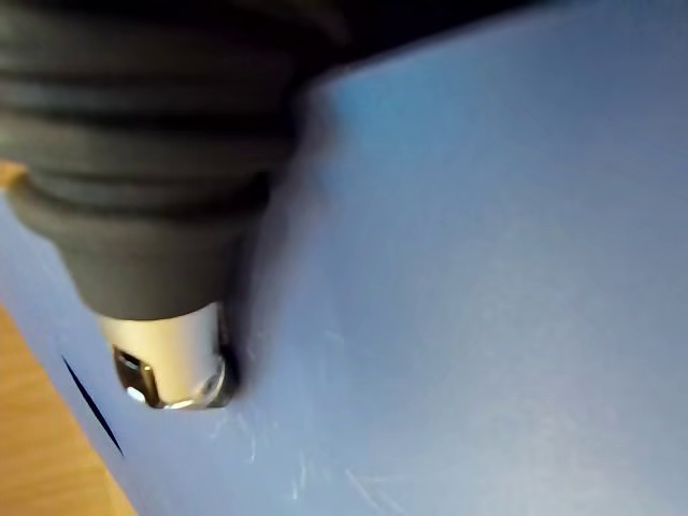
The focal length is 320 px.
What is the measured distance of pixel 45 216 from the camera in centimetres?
8.3

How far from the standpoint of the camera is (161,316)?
0.352ft

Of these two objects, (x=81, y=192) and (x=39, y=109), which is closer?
(x=39, y=109)

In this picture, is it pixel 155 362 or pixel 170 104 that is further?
pixel 155 362

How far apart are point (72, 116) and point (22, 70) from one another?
1.2cm

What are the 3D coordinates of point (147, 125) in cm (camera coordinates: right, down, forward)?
(-3.7, -2.9, 6.3)

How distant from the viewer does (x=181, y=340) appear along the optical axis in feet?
0.382

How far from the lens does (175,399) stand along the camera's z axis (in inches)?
5.21

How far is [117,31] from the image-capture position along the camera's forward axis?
0.078 m

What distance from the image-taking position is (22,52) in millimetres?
49

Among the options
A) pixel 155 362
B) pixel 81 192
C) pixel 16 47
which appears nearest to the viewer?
pixel 16 47

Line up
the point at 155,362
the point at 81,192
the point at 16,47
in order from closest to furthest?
the point at 16,47
the point at 81,192
the point at 155,362

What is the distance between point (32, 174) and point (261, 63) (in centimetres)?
6.2

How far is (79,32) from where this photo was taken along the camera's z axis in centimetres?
7.9

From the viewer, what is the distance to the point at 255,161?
0.226 feet

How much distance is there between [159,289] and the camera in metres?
0.102

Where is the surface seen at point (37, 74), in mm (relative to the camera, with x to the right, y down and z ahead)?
(-49, -32, 51)

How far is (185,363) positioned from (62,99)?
0.094 m

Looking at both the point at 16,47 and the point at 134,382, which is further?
the point at 134,382

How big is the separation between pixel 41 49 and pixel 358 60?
0.170 ft

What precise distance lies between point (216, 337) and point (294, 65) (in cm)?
10.3

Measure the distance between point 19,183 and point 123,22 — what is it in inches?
1.85

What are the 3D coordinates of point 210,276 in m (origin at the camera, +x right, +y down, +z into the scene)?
(-0.040, 0.002, 0.102)
